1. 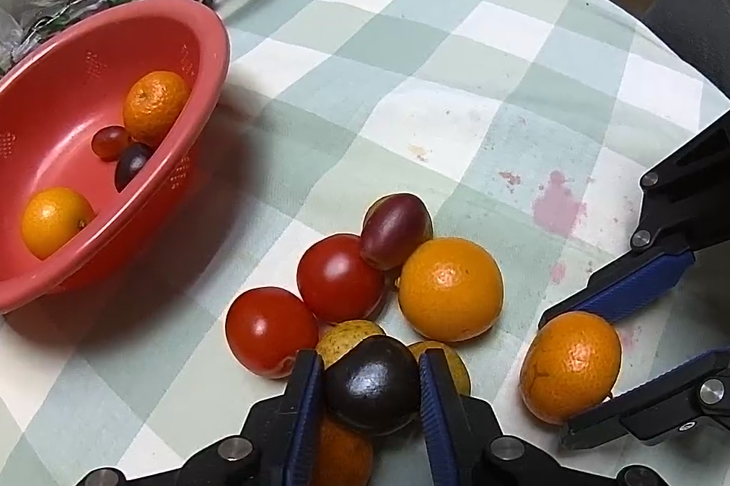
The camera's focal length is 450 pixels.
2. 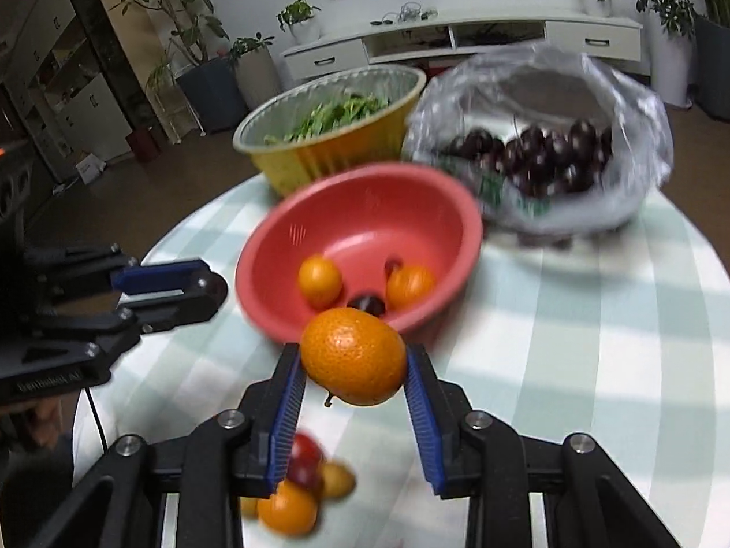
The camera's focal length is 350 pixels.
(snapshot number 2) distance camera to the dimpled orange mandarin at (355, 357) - 101 millimetres
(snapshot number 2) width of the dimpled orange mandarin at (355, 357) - 35 millimetres
